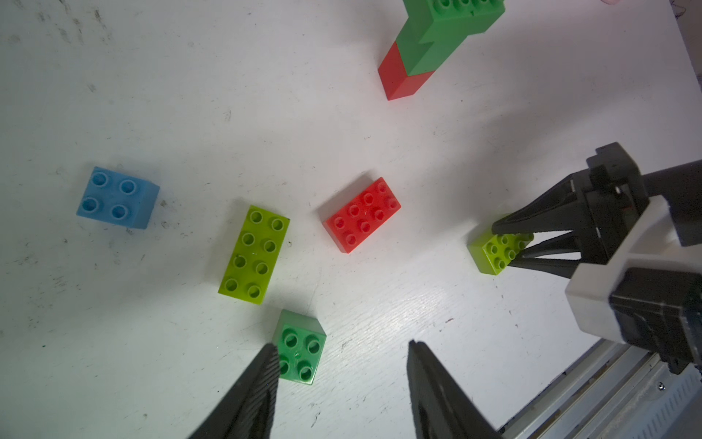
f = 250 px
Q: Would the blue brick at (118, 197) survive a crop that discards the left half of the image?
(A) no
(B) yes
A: (A)
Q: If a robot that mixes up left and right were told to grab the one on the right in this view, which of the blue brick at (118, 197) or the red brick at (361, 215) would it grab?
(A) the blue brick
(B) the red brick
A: (A)
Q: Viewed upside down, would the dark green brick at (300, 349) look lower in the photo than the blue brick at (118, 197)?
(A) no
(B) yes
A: (A)
